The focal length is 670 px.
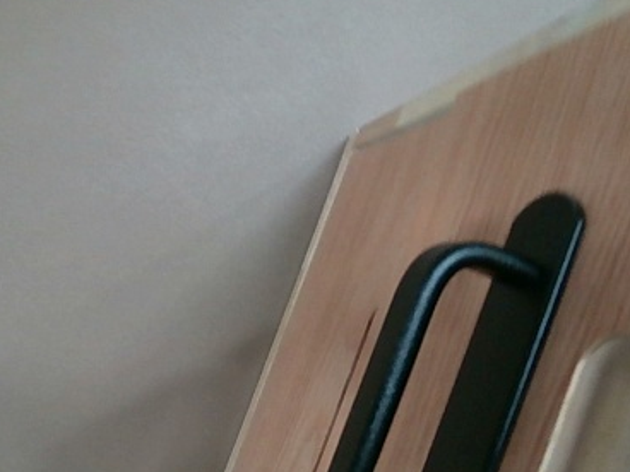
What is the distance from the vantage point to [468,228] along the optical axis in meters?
0.243

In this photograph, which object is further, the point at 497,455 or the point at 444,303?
the point at 444,303

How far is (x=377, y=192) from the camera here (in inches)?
13.97

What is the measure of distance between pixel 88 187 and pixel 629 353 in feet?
1.058

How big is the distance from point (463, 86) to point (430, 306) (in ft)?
0.528

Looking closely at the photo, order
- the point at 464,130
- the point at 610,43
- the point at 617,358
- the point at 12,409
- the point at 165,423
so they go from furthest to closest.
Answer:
the point at 165,423
the point at 12,409
the point at 464,130
the point at 610,43
the point at 617,358

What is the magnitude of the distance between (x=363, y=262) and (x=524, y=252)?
14.5 cm

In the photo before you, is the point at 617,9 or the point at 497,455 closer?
the point at 497,455

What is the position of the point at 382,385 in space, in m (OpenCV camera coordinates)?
(0.017, 0.038, 0.167)

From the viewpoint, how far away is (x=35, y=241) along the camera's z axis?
386 millimetres

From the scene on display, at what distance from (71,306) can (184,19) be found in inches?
7.56

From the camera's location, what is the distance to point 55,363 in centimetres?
38.7

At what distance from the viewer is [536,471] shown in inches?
6.28

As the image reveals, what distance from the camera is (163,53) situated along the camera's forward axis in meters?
0.412

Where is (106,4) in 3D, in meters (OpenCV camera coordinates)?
(-0.128, -0.142, 0.403)

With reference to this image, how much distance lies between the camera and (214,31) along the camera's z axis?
1.386 feet

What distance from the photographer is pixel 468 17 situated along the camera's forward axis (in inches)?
18.63

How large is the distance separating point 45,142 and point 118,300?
0.105m

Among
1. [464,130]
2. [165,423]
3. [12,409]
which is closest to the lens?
[464,130]

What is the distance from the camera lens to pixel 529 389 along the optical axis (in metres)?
0.174

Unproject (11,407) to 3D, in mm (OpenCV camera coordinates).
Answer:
(-185, 104, 378)

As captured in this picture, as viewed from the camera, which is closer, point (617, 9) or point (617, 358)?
point (617, 358)

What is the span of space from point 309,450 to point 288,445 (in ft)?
0.092
